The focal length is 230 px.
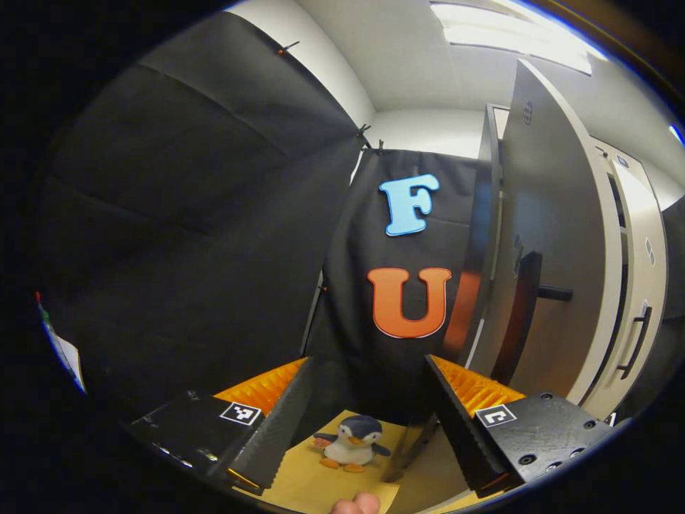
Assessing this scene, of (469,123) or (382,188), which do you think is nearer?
(382,188)

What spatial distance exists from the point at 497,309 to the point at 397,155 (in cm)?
103.1

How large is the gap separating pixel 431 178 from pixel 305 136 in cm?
59.8

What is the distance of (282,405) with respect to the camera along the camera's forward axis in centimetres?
8.5

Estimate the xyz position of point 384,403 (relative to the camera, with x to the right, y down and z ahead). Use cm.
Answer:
(15.2, 71.3, 77.7)

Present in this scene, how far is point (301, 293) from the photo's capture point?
85.3cm

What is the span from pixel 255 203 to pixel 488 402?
2.159 ft

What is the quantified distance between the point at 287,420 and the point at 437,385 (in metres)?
0.088

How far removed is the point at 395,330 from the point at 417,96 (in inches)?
84.94

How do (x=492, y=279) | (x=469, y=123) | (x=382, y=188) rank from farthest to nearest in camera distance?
(x=469, y=123) > (x=382, y=188) > (x=492, y=279)

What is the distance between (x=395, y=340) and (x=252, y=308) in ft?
1.784

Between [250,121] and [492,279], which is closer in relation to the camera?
[492,279]

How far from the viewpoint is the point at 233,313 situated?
0.591 m

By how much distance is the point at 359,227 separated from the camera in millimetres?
961

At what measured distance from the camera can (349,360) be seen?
2.859ft

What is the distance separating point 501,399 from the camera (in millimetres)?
71

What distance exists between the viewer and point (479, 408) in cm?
6.8

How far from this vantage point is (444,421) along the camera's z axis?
0.081m

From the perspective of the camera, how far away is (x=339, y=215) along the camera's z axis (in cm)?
98.5

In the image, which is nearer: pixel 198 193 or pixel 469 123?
pixel 198 193

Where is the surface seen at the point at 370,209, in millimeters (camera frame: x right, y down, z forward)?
(119, -236, 973)

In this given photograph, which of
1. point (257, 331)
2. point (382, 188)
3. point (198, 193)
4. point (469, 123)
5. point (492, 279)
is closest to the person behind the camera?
point (492, 279)

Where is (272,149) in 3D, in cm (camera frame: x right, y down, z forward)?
(-21.4, -34.8, 57.5)
